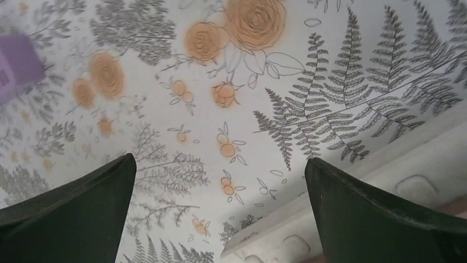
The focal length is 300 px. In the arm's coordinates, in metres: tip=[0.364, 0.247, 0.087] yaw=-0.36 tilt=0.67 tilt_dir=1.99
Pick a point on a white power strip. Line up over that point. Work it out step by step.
White power strip: at (419, 168)
Going straight down, the gripper lands at: (272, 116)
Offset right in the picture ≈ 0.087 m
Offset up in the picture ≈ -0.002 m
Picture right, in the arm's axes = (cos(yaw), sin(yaw)) = (cos(-0.36), sin(-0.36)) = (0.936, -0.352)
Picture up, in the arm's axes = (-sin(yaw), cos(yaw)) = (0.352, 0.936)
Move = offset right × picture right + offset up × picture up = 0.087 × (0.936, -0.352) + (-0.002) × (0.352, 0.936) = (0.081, -0.032) m
Target = tip + move = (0.364, 0.247) + (0.081, -0.032) = (0.445, 0.215) m
Distance to move = √(0.081² + (-0.032)²) = 0.087 m
Already lined up (within 0.02 m)? 0.087 ≥ 0.02, so no
